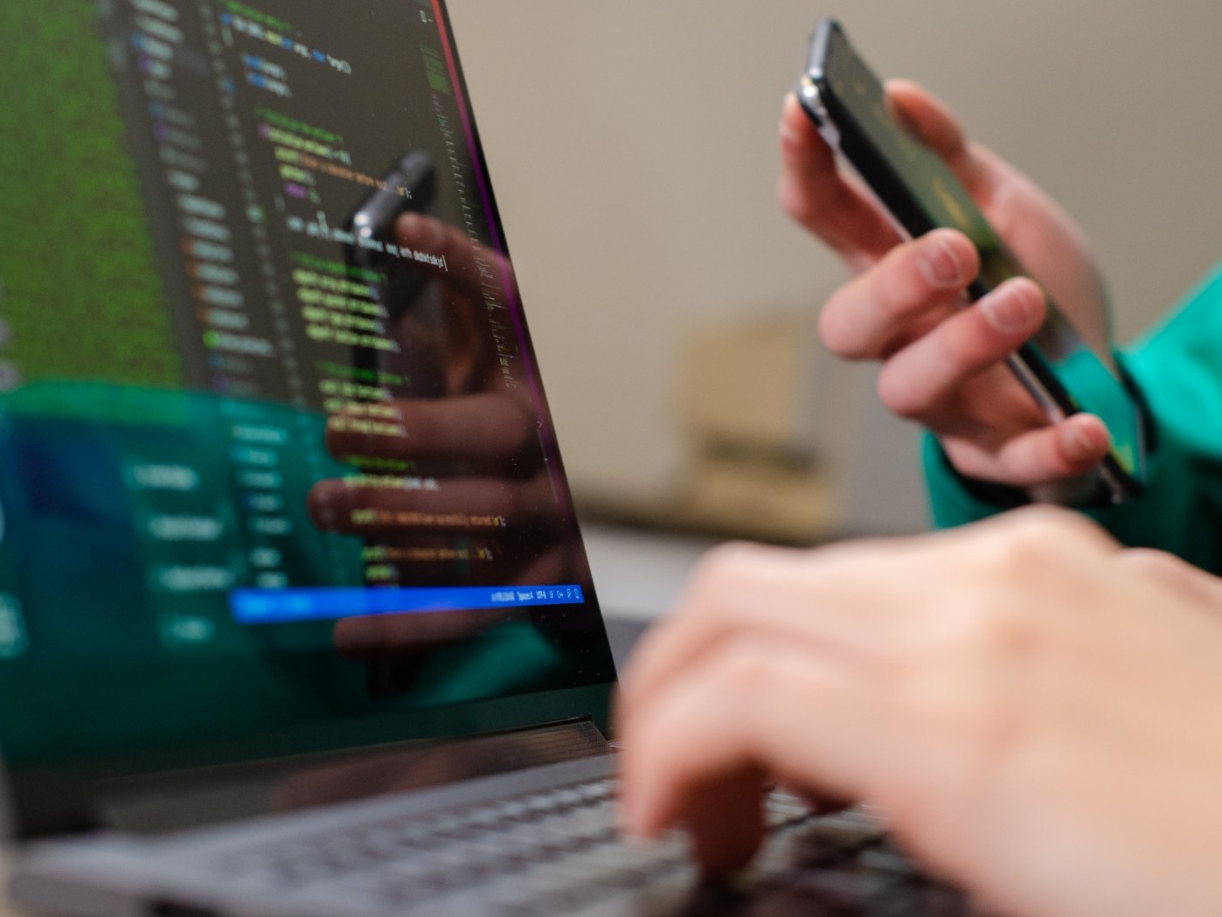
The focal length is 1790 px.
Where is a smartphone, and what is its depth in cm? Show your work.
Position in the image: (954, 208)
Edges: (815, 31), (1143, 485)
Span in pixels = sqrt((1143 - 815)^2 + (485 - 31)^2) = 560 px
Actual span ≈ 14.5 cm
Depth = focal length * actual span / span in pixels = 1790 * 14.5 / 560 = 46.3 cm
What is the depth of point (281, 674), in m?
0.265
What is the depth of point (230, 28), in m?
0.293
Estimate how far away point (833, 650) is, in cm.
22.6
